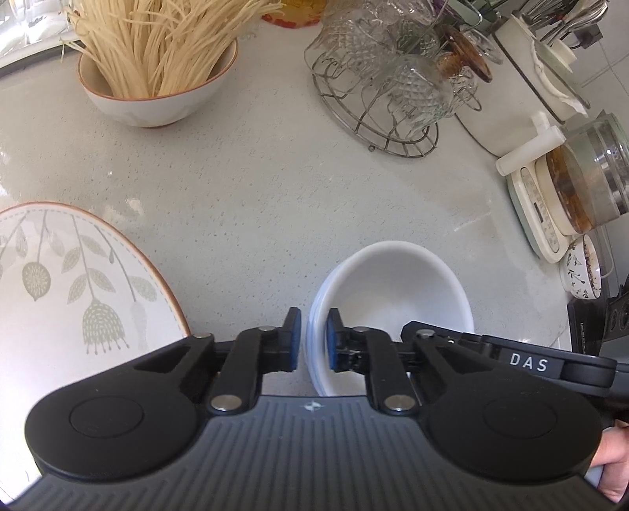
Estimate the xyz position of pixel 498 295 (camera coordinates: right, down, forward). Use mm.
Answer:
(216, 57, 294)

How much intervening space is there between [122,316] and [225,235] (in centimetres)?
9.1

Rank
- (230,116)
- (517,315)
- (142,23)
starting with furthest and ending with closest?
(517,315) → (230,116) → (142,23)

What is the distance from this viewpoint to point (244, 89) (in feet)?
0.787

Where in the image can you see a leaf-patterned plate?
[59,299]

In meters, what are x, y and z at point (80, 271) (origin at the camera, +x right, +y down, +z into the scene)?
(-0.129, 0.014, 0.124)

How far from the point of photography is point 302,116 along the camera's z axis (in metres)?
0.255

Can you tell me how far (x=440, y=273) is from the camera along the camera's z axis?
7.30 inches

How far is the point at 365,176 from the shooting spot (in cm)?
26.2

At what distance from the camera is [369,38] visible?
19.3cm

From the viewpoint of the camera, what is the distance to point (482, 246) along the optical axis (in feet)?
0.998

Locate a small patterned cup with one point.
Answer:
(582, 267)

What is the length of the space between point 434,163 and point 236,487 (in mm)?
343

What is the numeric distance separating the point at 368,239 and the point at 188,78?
186mm

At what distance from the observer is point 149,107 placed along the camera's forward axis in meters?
0.140

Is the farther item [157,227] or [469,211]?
[469,211]

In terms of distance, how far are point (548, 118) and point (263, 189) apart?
373 mm

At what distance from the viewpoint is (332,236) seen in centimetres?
22.9

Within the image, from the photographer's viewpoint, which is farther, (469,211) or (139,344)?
(469,211)
